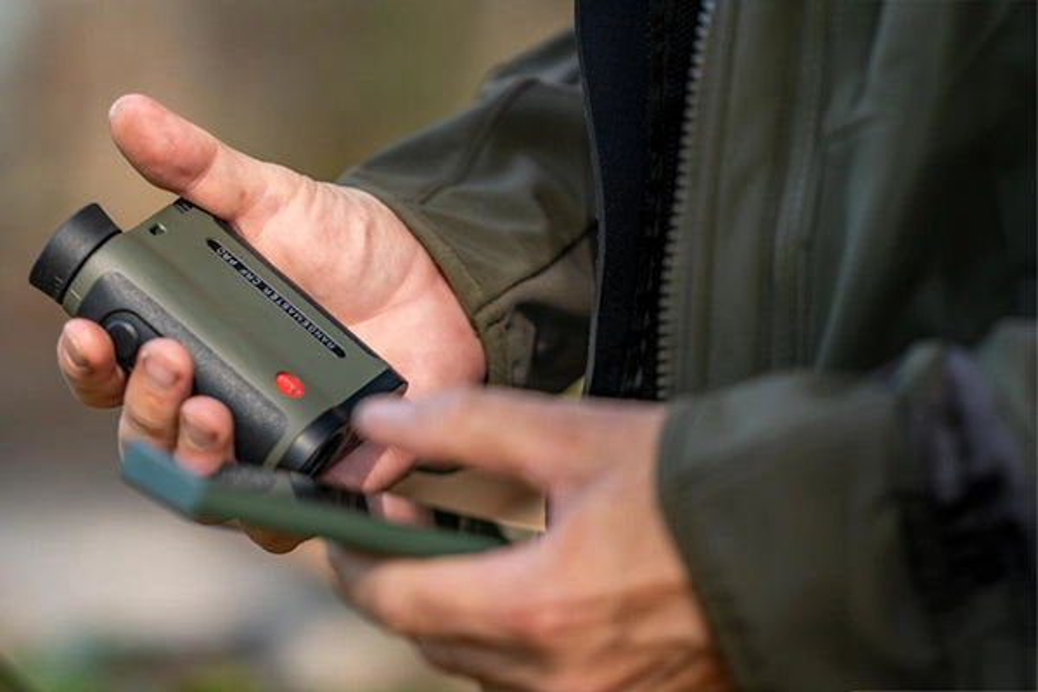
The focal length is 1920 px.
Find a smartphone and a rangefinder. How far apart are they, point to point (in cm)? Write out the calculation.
Smartphone: pixel (308, 509), depth: about 49.5 cm
Rangefinder: pixel (220, 327), depth: about 61.9 cm
Offset in the image plane: about 6.4 cm
Depth offset = 61.9 - 49.5 = 12.4 cm
Total distance = sqrt(offset in the image plane^2 + depth offset^2) = sqrt(6.4^2 + 12.4^2) = 14.0 cm
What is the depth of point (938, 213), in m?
0.540
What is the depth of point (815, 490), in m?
0.473
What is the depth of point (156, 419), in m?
0.611
